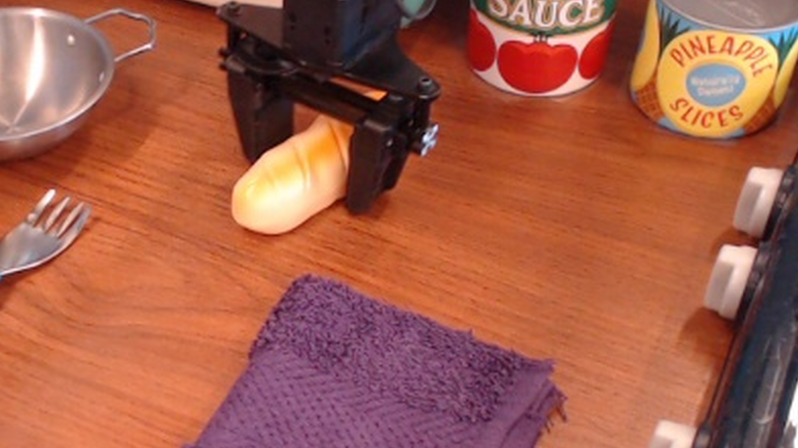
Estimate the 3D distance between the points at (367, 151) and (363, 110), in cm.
1.7
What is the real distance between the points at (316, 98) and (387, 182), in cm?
4.8
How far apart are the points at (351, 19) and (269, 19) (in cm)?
4.7
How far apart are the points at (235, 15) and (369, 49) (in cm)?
5.8
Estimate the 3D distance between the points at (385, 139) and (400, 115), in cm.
1.1
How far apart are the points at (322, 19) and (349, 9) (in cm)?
1.1
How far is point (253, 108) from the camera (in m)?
0.518
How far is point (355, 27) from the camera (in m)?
0.472
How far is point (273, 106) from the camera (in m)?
0.530
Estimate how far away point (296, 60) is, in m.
0.483
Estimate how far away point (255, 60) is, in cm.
50.9
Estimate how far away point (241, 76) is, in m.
0.508
